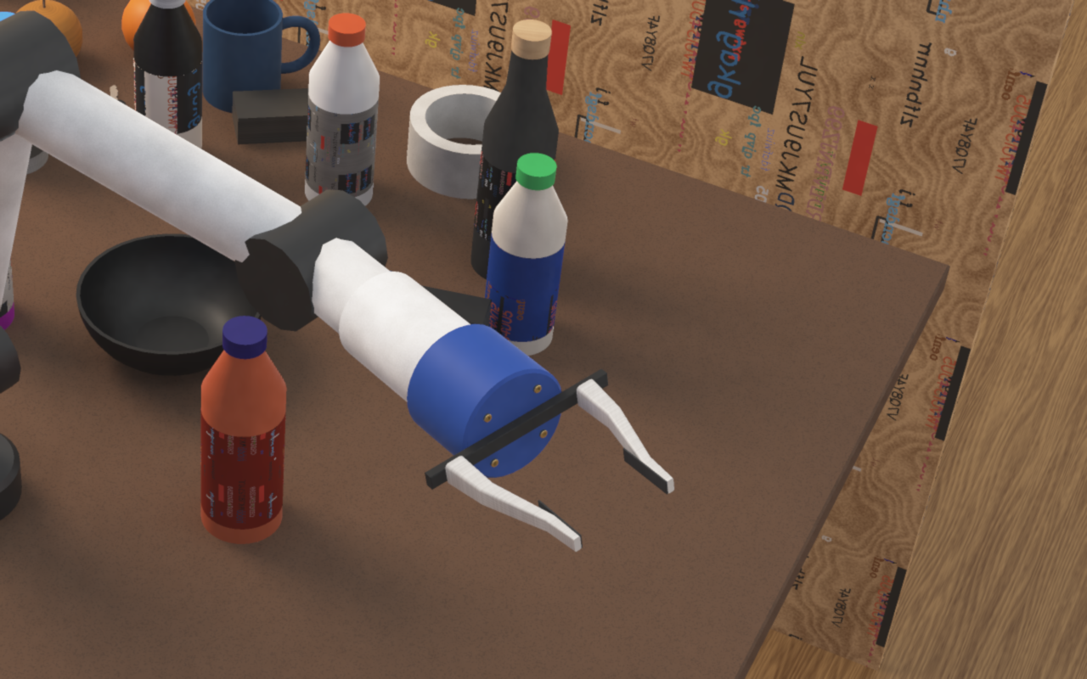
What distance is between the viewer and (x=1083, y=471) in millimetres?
2982

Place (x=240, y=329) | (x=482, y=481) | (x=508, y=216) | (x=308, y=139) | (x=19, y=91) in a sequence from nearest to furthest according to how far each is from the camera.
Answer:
(x=482, y=481), (x=19, y=91), (x=240, y=329), (x=508, y=216), (x=308, y=139)

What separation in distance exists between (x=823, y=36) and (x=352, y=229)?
94.9 cm

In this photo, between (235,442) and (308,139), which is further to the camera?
(308,139)

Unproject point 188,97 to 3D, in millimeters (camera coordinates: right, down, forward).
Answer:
(-296, -202, 1928)

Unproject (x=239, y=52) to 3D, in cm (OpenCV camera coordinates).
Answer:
(-26.4, -25.0, 201.2)

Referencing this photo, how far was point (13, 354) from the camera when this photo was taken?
1.590m

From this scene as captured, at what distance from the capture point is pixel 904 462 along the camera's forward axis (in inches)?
97.92

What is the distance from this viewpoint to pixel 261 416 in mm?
1584

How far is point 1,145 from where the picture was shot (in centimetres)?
139.0

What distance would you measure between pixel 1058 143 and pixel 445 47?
1.434 metres

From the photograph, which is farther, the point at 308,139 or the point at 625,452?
the point at 308,139

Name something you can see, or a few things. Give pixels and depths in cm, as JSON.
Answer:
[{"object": "mug", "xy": [248, 48], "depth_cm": 201.1}]

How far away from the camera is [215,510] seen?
5.398 feet

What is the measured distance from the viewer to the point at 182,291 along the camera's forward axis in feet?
6.052

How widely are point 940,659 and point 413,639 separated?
1245 mm

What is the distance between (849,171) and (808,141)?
5.1cm

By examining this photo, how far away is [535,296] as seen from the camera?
180.6 cm
